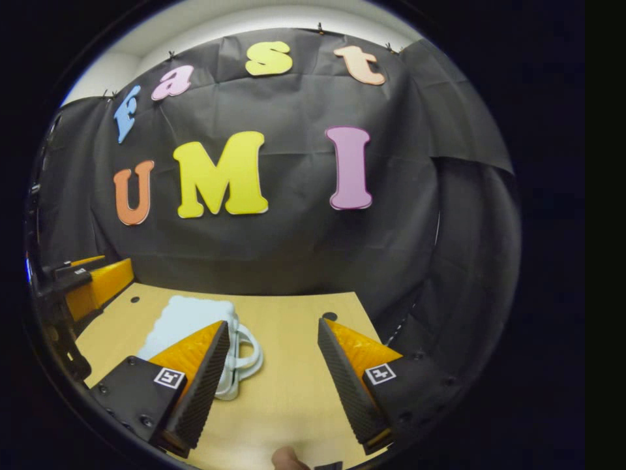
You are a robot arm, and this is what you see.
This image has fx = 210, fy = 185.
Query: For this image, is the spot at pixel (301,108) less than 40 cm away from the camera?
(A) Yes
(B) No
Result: B
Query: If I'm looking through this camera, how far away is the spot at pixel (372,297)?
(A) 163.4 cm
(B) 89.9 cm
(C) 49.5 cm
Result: B
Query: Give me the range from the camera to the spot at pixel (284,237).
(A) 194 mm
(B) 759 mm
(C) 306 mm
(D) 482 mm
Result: B
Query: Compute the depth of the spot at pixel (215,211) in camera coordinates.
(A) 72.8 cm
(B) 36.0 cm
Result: A
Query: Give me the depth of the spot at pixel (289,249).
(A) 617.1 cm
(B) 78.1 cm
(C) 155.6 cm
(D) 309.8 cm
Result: B
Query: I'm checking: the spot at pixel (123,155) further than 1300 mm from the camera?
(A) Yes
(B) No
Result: B
